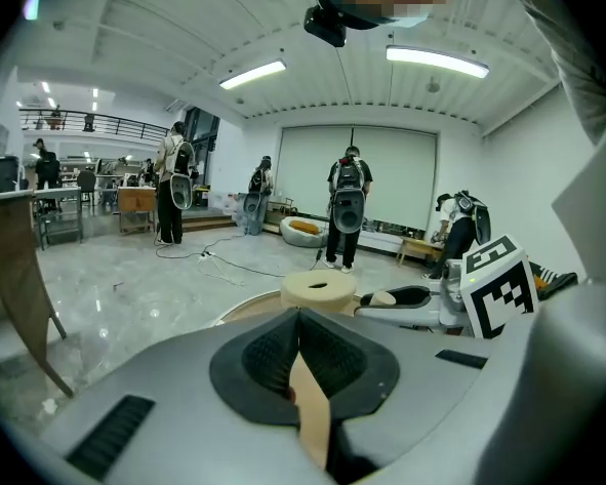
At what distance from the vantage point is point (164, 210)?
5.383 ft

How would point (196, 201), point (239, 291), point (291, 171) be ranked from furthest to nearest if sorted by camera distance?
point (196, 201), point (291, 171), point (239, 291)

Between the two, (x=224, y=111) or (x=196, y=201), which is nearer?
(x=224, y=111)

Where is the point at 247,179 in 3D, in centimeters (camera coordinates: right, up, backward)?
(-154.4, 175.3, -395.5)

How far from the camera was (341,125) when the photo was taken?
2908 millimetres

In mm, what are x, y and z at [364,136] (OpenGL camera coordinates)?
(1354, 2260, -2803)

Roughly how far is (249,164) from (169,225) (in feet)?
9.483

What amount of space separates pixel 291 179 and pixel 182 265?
311.3 centimetres

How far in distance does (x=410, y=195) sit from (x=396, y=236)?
905 mm

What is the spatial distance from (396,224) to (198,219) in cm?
408.6

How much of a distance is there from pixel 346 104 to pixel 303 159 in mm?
1592

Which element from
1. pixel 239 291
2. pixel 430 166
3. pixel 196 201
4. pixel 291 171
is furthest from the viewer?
pixel 196 201

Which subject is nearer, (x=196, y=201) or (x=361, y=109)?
(x=361, y=109)

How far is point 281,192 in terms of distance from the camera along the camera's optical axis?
3.841 m

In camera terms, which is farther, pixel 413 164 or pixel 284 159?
pixel 284 159

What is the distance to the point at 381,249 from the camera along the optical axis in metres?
2.908

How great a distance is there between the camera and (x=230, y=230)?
2.956 meters

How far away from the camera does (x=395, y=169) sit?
272.6 cm

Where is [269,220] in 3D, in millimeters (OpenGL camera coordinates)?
(-819, 522, -3645)

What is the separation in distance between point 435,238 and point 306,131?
3.610 meters

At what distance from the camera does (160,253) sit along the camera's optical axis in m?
1.408

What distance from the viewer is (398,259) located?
9.010 feet

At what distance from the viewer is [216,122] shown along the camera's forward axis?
4.258 m
